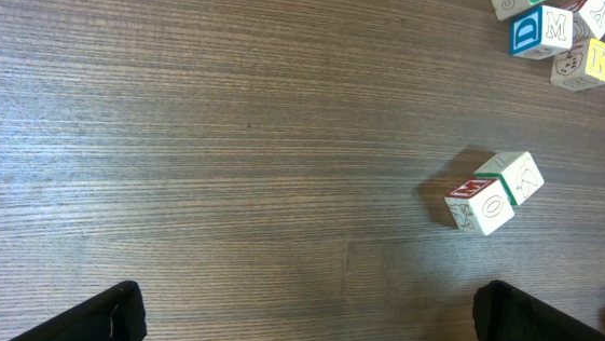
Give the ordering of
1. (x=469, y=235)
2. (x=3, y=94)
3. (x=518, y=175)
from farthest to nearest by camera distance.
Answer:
(x=469, y=235)
(x=518, y=175)
(x=3, y=94)

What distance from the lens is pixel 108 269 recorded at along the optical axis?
210mm

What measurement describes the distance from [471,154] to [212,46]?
0.681 ft

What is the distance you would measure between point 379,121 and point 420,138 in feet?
0.12

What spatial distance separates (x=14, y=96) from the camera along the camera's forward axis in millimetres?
201

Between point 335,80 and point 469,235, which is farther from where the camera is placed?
point 469,235

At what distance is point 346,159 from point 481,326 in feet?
0.53

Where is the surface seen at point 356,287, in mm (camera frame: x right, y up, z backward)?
(39, -83, -247)

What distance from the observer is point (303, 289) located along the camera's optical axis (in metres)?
0.24

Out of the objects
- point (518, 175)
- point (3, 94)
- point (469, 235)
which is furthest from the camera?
point (469, 235)

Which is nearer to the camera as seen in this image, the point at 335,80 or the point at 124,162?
the point at 124,162

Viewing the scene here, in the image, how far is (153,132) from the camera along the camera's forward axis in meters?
0.22

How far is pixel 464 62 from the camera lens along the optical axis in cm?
27.2

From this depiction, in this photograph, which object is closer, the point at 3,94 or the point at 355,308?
the point at 3,94

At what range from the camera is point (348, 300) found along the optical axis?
24.5 cm

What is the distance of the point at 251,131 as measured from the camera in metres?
0.23

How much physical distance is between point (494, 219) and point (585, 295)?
0.500 ft

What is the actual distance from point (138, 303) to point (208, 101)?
0.15 metres

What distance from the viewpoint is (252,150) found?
0.23 m

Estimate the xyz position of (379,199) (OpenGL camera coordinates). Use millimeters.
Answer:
(56, -21, -252)

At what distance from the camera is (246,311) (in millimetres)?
228

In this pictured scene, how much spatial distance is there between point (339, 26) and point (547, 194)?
225mm

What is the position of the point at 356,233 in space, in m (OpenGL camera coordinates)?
(0.038, -0.045, -0.248)
